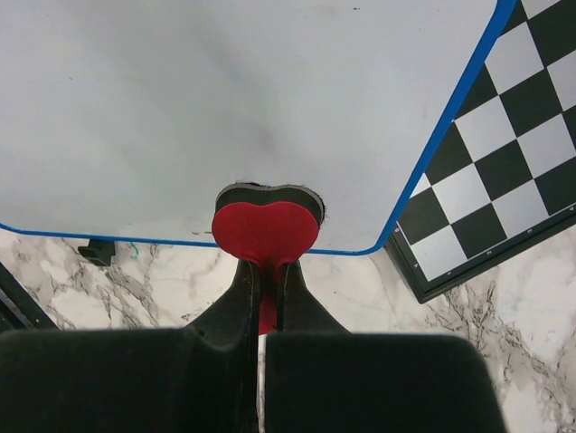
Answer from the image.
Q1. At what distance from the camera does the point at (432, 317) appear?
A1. 12.7 inches.

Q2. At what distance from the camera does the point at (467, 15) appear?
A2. 4.8 inches.

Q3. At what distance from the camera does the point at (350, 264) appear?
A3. 12.2 inches.

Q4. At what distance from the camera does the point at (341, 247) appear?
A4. 10.8 inches.

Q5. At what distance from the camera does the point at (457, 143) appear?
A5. 10.4 inches.

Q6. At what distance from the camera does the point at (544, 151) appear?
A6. 10.4 inches.

